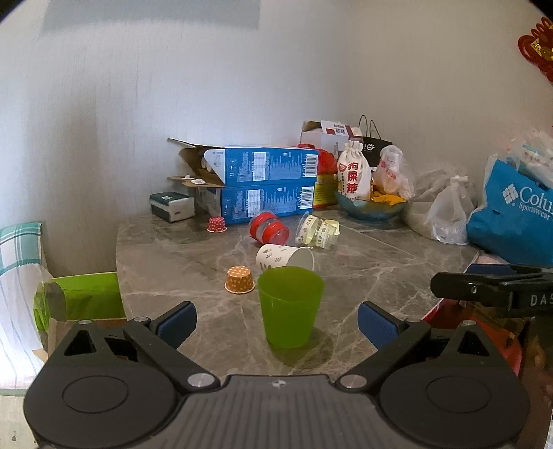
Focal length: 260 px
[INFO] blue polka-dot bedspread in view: no
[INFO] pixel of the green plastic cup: (290, 305)
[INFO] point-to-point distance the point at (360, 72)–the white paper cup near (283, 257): 1.212 m
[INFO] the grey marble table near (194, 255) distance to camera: 0.512 m
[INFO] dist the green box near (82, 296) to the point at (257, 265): 0.347 m
